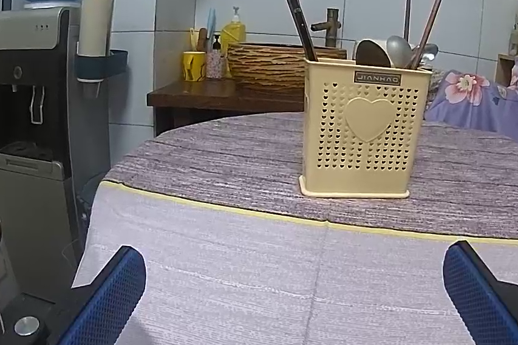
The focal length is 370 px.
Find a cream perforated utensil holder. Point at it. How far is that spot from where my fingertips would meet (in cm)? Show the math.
Where the fingertips would meet: at (293, 237), depth: about 13.1 cm
Cream perforated utensil holder: at (362, 115), depth: about 40.2 cm
Forward = object depth - fingertip depth = 40.2 - 13.1 = 27.1 cm
Right of the fingertips: about 7.4 cm
Down from the fingertips: about -6.2 cm
Total distance = sqrt(forward^2 + right^2 + down^2) = sqrt(27.1^2 + 7.4^2 + (-6.2)^2) = 28.8 cm
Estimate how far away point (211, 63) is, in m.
1.315
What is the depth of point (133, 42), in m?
1.049
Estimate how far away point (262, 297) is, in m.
0.252
